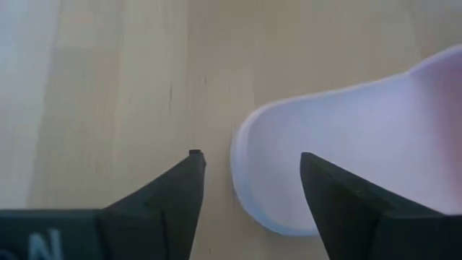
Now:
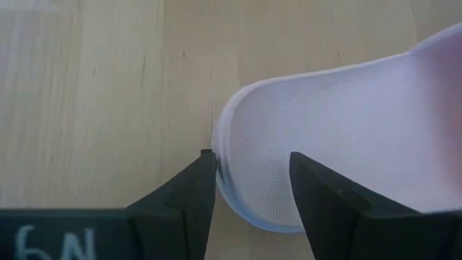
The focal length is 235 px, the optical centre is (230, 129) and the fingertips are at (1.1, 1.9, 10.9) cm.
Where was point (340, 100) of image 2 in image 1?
[345, 117]
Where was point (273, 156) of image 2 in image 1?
[287, 164]
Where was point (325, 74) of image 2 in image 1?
[332, 94]
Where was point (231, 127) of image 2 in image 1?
[248, 140]
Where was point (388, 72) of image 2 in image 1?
[390, 91]
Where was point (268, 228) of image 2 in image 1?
[283, 232]
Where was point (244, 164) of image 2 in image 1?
[260, 174]
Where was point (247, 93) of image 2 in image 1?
[262, 112]
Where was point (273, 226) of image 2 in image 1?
[288, 230]
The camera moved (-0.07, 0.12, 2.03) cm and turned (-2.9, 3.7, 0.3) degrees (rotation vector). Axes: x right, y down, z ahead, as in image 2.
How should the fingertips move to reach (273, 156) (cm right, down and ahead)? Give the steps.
Match in image 1: (287, 164)
Lens distortion: small
With the camera's turn undone = (287, 164) rotated by (2.9, -3.7, -0.3) degrees = (271, 151)
Shift in y = 151 - 156 = -5 px, too small to triangulate
Estimated depth ≈ 11.9 cm
Right of the camera = (x - centre x) × depth / focal length = (273 - 230) × 11.9 / 235 = 2.2 cm
Down from the camera = (y - centre y) × depth / focal length = (156 - 129) × 11.9 / 235 = 1.4 cm
Offset = (right, down, depth) - fingertips = (2.2, 1.4, 11.9) - (1.1, 1.9, 10.9) = (1.1, -0.5, 1.0) cm
Between the fingers? maybe
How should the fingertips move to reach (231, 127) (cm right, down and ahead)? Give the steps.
Match in image 1: (248, 140)
Lens distortion: small
With the camera's turn undone = (248, 140) rotated by (2.9, -3.7, -0.3) degrees = (233, 128)
Shift in x = 233 - 231 = 2 px, too small to triangulate
Estimated depth ≈ 11.5 cm
Right of the camera = (x - centre x) × depth / focal length = (231 - 230) × 11.5 / 235 = 0.0 cm
Down from the camera = (y - centre y) × depth / focal length = (127 - 129) × 11.5 / 235 = -0.1 cm
Offset = (right, down, depth) - fingertips = (0.0, -0.1, 11.5) - (1.1, 1.9, 10.9) = (-1.1, -2.0, 0.6) cm
Between the fingers? maybe
